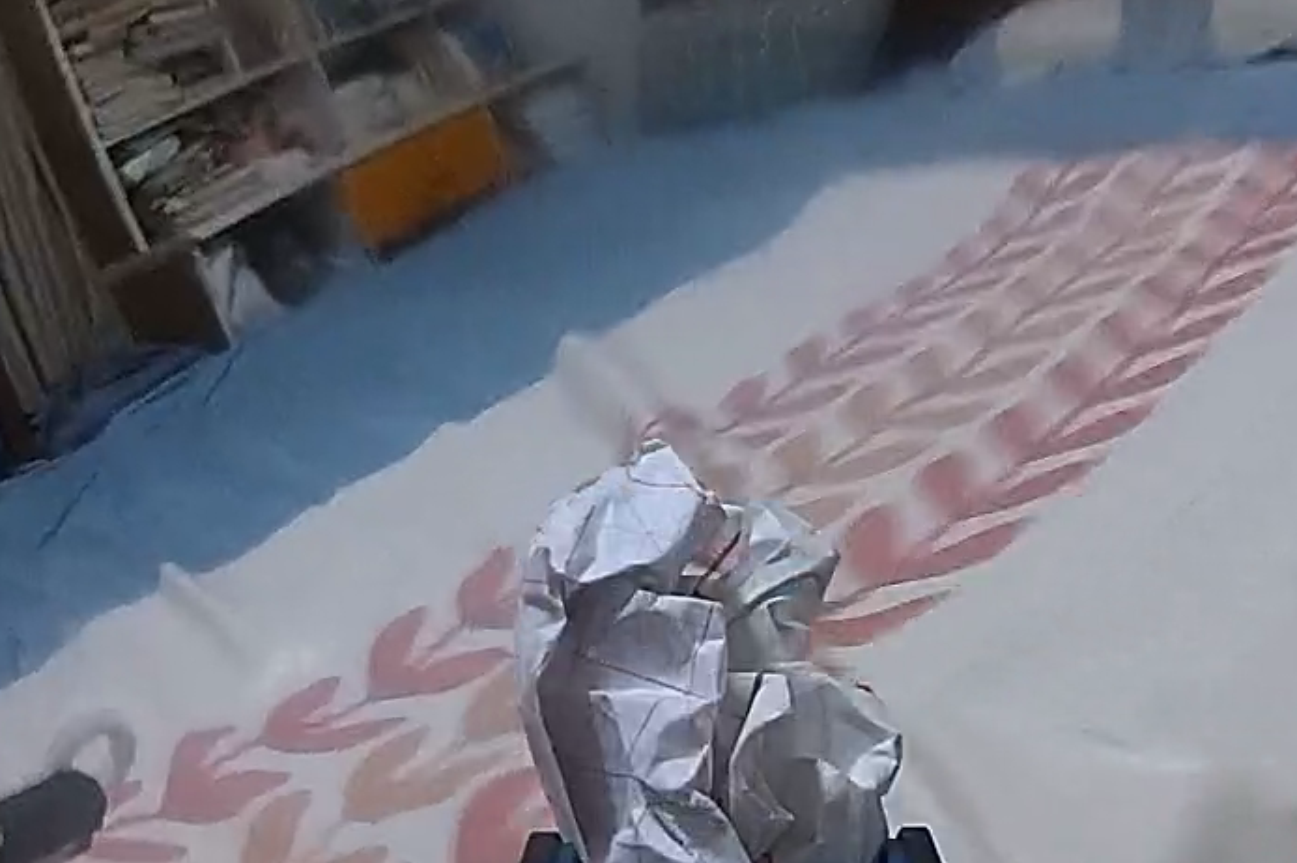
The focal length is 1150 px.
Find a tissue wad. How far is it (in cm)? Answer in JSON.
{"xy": [718, 781], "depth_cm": 11.4}
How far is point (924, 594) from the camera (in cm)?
51.6
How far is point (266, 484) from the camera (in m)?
1.034
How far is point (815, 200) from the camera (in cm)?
126.5
